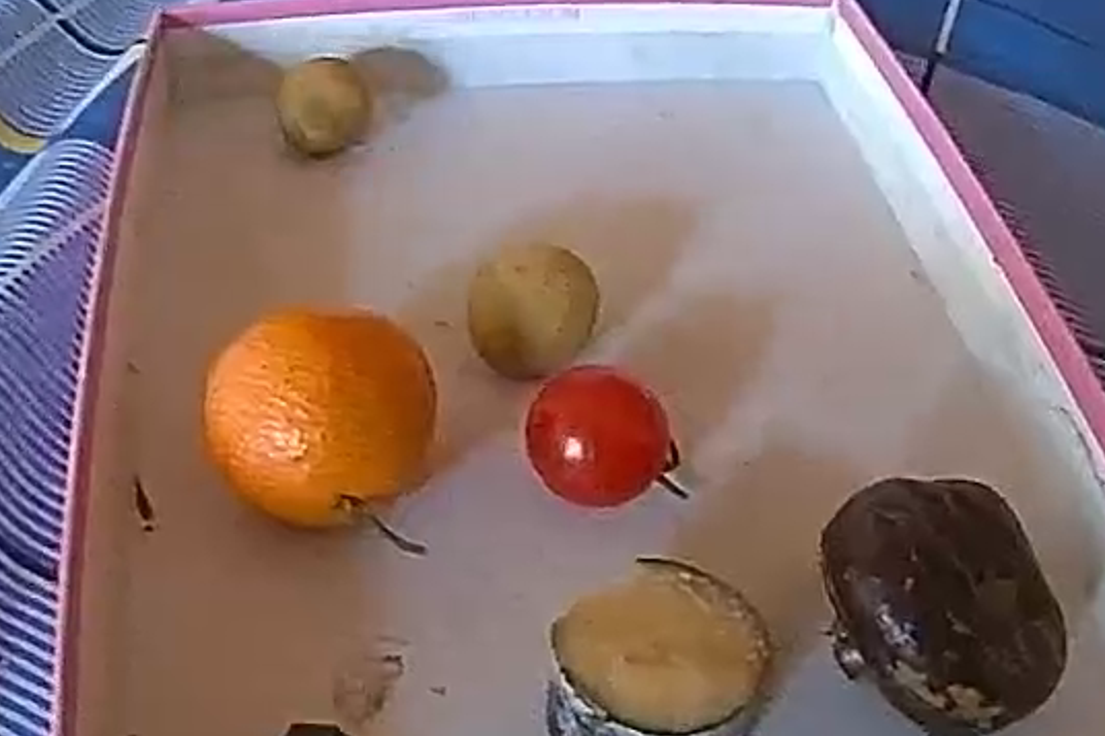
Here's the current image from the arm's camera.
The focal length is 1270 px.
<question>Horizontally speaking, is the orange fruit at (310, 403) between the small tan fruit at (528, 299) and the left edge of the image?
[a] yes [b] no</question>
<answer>a</answer>
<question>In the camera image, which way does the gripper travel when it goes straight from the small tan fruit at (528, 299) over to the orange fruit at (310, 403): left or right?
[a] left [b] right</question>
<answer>a</answer>
